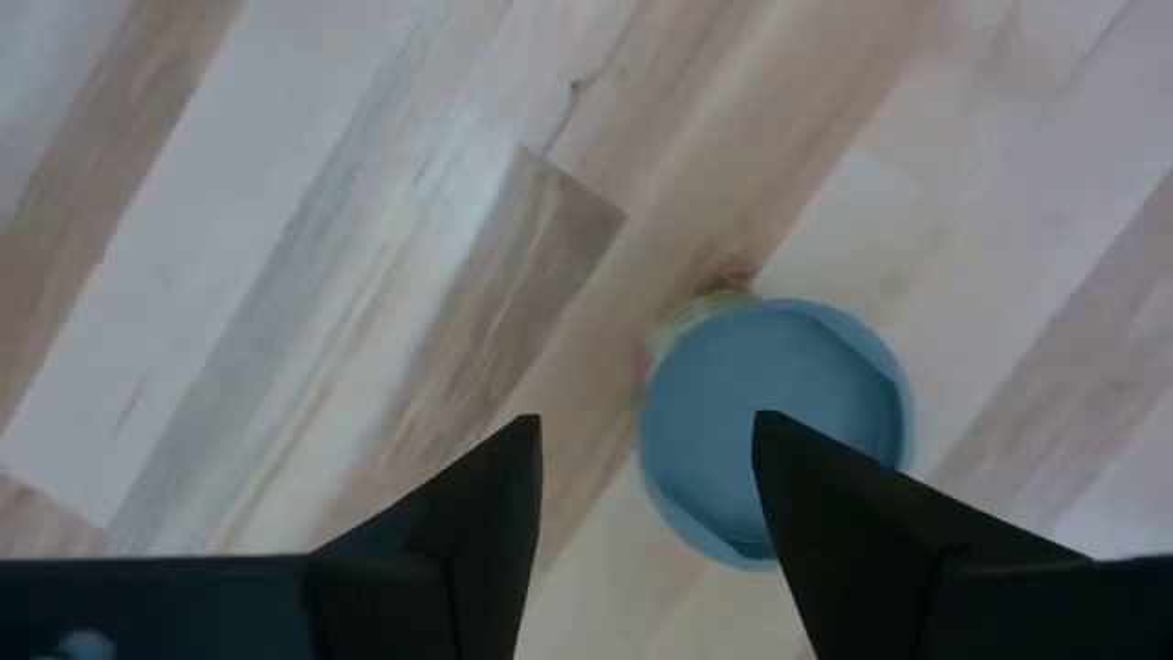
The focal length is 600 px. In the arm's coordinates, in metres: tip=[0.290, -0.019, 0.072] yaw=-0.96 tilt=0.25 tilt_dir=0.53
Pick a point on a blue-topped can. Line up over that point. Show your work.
Blue-topped can: at (726, 400)
Where the gripper would land: (634, 407)
Gap right in the image ≈ 0.023 m
Gap up in the image ≈ 0.001 m
Image right, in the arm's axes = (cos(yaw), sin(yaw)) = (cos(-0.96), sin(-0.96)) = (0.574, -0.819)
Image up, in the arm's axes = (-sin(yaw), cos(yaw)) = (0.819, 0.574)
Move = gap right * image right + gap up * image up = 0.023 * (0.574, -0.819) + 0.001 * (0.819, 0.574) = (0.014, -0.018) m
New position = tip + move = (0.290, -0.019) + (0.014, -0.018) = (0.304, -0.037) m
Distance to move = sqrt(0.014^2 + (-0.018)^2) = 0.023 m
Lined up already (within 0.02 m)? 0.023 >= 0.02, so no
